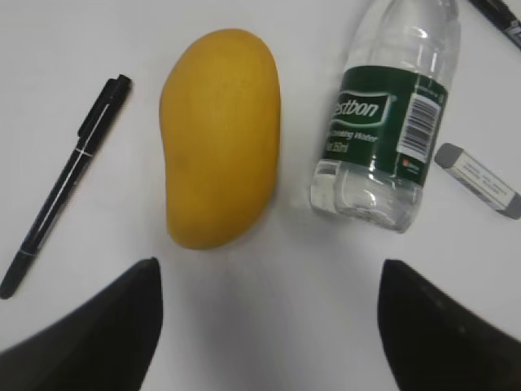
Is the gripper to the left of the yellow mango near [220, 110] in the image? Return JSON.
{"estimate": false}
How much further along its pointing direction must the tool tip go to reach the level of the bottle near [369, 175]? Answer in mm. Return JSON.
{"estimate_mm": 91}
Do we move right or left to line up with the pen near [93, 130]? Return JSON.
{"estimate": "left"}
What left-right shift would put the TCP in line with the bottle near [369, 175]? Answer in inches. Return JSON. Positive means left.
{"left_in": -2.0}
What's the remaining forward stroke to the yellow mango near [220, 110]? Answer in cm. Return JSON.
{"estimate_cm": 9.1}
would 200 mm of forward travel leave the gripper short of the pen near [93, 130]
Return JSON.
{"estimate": false}
